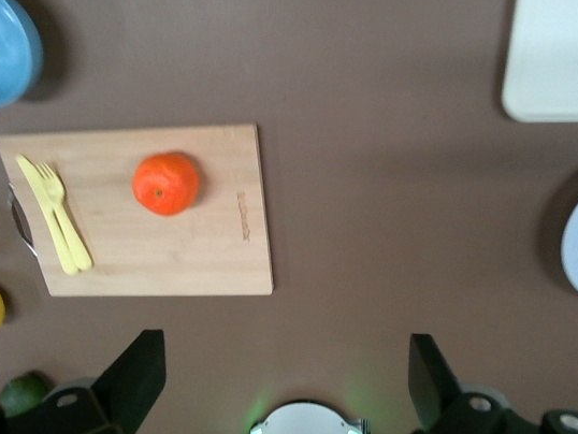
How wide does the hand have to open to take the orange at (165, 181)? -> Around 0.073 meters.
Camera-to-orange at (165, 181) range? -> Around 0.465 meters.
